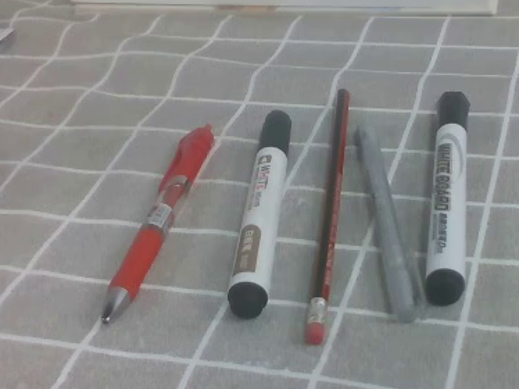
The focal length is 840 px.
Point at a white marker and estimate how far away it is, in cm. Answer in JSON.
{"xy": [256, 249], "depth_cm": 34.3}
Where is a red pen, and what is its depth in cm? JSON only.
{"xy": [194, 147], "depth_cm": 42.2}
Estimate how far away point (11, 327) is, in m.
0.341
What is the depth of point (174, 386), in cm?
30.7
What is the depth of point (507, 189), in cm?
38.4
